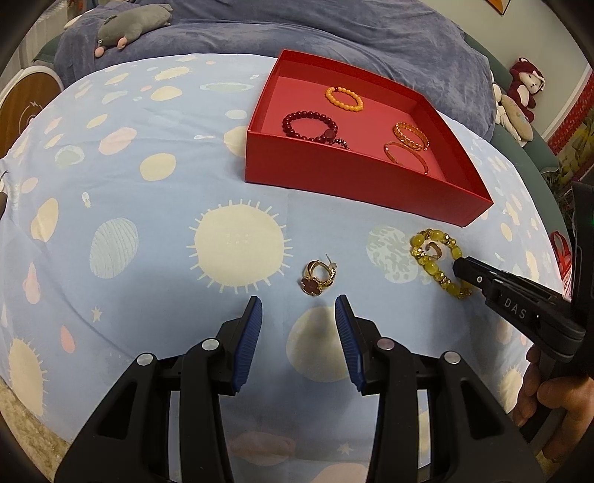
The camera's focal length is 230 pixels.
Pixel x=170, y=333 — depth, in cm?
11.1 cm
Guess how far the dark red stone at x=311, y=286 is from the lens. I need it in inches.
5.6 in
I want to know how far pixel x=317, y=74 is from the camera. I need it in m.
0.280 m
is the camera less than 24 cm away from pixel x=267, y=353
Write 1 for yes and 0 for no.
1
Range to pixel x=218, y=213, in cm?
15.6 cm
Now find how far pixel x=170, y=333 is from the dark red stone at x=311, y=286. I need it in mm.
93 mm
